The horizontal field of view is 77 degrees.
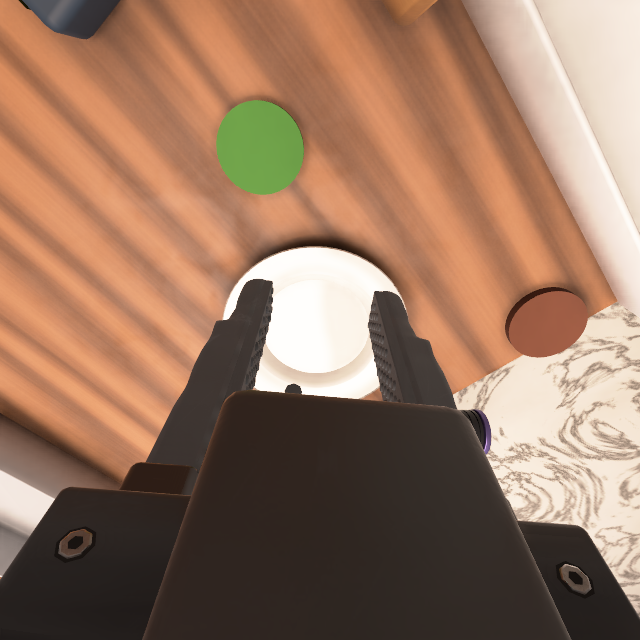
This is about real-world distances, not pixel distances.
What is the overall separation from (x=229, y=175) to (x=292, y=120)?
0.208ft

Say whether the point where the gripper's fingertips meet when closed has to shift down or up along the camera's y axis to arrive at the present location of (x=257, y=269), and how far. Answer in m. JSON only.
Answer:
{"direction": "up", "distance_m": 0.035}

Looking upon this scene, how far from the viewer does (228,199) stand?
0.328 metres

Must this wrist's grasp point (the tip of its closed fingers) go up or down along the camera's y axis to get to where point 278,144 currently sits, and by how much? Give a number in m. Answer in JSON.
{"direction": "up", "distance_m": 0.125}

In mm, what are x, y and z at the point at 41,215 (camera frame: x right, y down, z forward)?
(-232, -87, 336)

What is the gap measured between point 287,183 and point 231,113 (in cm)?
6.2

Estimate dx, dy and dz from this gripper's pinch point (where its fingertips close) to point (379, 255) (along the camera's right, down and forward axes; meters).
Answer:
(0.051, -0.049, 0.181)

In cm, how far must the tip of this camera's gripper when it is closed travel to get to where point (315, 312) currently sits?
20.3

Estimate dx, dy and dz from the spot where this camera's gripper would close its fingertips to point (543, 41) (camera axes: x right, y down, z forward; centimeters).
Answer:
(11.6, -13.9, 4.2)

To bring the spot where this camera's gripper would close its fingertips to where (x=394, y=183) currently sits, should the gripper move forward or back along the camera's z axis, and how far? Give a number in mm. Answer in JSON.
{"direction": "forward", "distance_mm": 153}

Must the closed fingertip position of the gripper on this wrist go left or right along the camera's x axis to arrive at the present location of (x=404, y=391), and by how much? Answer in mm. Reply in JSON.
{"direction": "right", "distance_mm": 22}

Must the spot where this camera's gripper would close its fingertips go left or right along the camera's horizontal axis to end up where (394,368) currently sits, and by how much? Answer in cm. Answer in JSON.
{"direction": "right", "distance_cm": 2.1}

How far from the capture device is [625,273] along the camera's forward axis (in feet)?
1.007

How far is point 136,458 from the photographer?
470 mm

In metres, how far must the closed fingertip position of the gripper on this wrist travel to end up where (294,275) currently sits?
0.179

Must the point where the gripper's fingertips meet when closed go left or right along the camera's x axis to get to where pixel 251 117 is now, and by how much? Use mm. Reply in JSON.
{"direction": "left", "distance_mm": 51}

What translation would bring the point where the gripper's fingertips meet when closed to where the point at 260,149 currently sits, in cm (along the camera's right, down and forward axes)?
(-4.6, -12.2, 13.6)

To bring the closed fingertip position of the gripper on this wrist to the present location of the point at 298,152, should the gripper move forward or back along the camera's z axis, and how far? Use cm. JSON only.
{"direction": "forward", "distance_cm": 13.7}

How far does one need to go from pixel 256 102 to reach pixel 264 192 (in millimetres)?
63

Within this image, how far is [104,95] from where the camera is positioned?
0.294 metres
